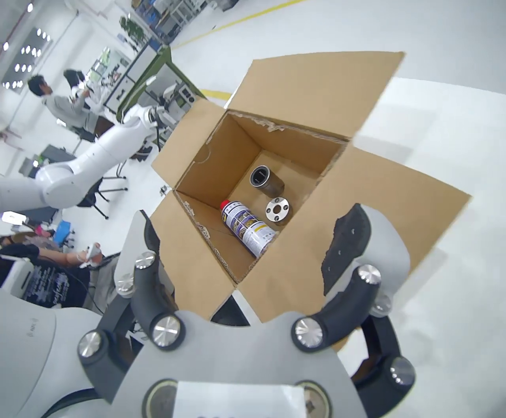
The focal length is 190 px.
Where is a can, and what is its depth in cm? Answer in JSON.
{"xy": [247, 227], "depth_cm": 39.4}
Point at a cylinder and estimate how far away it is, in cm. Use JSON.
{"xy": [267, 182], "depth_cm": 39.9}
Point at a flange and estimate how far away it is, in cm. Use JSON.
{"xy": [277, 210], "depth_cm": 42.4}
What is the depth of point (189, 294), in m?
0.287
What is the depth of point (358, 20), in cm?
145.6
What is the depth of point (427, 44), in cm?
101.2
